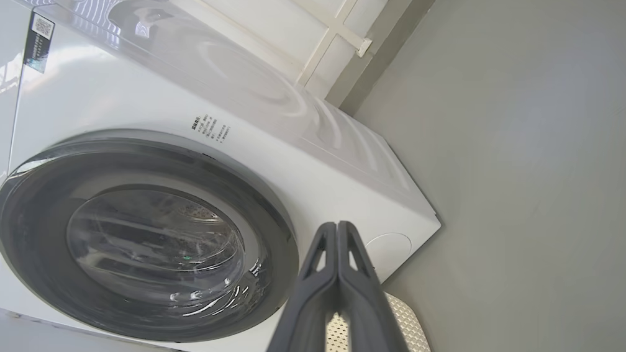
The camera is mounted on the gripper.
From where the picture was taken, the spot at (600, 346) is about 0.312 m away.
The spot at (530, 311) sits 0.395 m from the camera.
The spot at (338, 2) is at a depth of 1.096 m.
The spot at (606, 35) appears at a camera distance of 0.450 m.
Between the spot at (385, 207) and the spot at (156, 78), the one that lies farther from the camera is the spot at (385, 207).
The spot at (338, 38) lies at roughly 1.172 m from the camera.
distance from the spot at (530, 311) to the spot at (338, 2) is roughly 1.090 m
